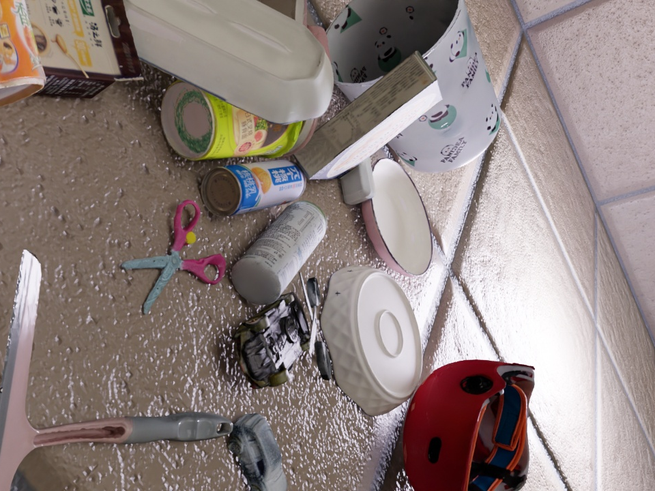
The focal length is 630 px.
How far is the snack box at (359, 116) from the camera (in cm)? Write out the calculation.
Edge pixels: (303, 172), (432, 72)
Actual size across the view ≈ 20.4 cm
Size in pixels = √((432 - 303)² + (172 - 72)²) = 163 px
Depth = focal length × actual size / size in pixels = 630 × 20.4 / 163 = 78.8 cm
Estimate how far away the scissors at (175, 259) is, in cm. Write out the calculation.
Edge pixels: (143, 303), (226, 264)
Actual size across the view ≈ 8.9 cm
Size in pixels = √((226 - 143)² + (303 - 264)²) = 92 px
Depth = focal length × actual size / size in pixels = 630 × 8.9 / 92 = 60.9 cm
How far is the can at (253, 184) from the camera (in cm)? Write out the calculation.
Edge pixels: (201, 197), (306, 177)
Actual size across the view ≈ 11.9 cm
Size in pixels = √((306 - 201)² + (197 - 177)²) = 107 px
Depth = focal length × actual size / size in pixels = 630 × 11.9 / 107 = 70.1 cm
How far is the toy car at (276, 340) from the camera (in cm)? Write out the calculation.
Edge pixels: (240, 368), (308, 322)
Actual size across the view ≈ 8.7 cm
Size in pixels = √((308 - 240)² + (368 - 322)²) = 82 px
Depth = focal length × actual size / size in pixels = 630 × 8.7 / 82 = 66.8 cm
